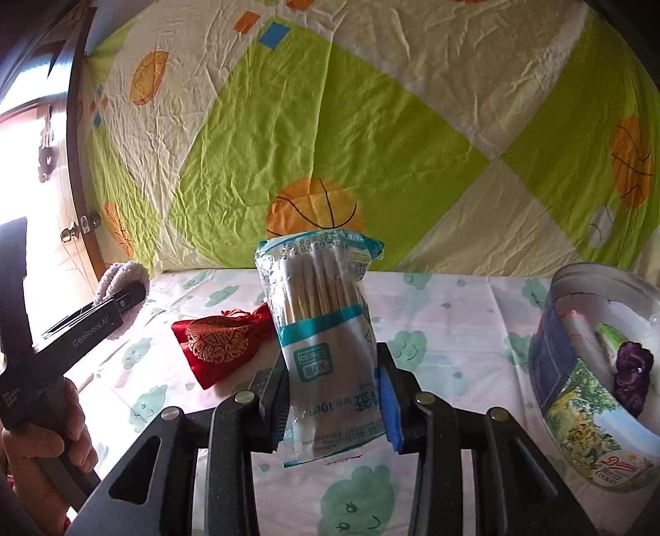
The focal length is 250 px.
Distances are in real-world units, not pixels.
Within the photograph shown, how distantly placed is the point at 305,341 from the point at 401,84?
0.955 ft

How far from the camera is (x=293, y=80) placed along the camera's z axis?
24.2 cm

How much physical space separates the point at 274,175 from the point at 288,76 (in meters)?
0.143

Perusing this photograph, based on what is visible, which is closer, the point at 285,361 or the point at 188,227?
the point at 285,361

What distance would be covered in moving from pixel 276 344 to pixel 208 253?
277 millimetres

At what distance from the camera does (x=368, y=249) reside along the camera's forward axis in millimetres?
131

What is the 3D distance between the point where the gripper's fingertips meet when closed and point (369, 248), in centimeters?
5.8

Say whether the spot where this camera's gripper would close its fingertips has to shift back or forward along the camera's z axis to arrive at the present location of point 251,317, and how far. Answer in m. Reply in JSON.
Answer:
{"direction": "forward", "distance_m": 0.141}

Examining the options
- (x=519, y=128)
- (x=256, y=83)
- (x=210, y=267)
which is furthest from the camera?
(x=210, y=267)

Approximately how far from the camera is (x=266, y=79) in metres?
0.247

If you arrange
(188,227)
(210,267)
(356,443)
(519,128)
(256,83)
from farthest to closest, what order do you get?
(210,267) > (188,227) > (256,83) > (519,128) > (356,443)

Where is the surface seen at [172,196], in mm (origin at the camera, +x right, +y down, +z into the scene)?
(-299, -164, 384)

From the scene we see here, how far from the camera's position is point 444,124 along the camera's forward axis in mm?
230

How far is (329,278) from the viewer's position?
0.113 metres

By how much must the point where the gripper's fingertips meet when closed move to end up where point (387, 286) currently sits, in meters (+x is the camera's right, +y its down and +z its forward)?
(0.074, -0.032, 0.216)

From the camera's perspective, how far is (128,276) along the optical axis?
0.170m

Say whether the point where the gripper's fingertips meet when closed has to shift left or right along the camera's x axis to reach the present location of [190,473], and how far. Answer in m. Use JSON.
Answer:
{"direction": "left", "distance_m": 0.044}

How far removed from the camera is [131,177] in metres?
0.386

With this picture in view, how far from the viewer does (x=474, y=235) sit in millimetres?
310

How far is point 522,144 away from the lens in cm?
21.4

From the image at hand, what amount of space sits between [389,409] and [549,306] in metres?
0.175

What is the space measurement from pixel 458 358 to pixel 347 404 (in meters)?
0.158

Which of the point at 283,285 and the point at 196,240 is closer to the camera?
the point at 283,285

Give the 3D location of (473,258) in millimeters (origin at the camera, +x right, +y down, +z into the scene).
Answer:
(205, -37, 330)

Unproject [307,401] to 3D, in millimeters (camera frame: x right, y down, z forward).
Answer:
(-11, 49, 97)

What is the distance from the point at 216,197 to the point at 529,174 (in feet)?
1.519

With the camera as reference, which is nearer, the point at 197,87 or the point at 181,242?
the point at 197,87
